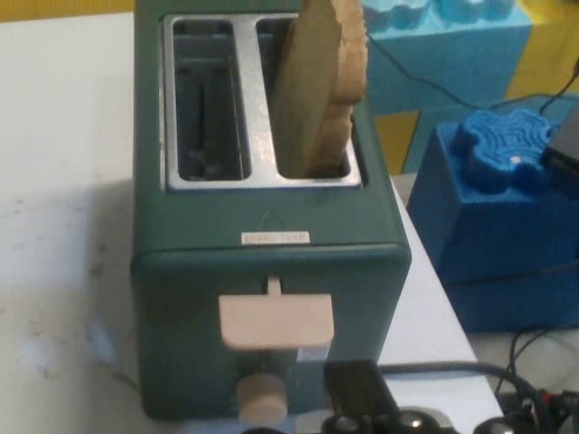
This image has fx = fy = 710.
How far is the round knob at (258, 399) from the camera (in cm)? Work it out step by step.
Real size ≈ 2.7 cm
Opposite edges: (237, 399), (285, 399)
Size in the image = 285 - 237 = 48 px
Distance from the camera = focal length × real size / size in the image = 710 × 2.7 / 48 = 39.9 cm
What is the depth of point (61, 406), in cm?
43.7
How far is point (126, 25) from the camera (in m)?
0.676
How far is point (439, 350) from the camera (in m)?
0.471
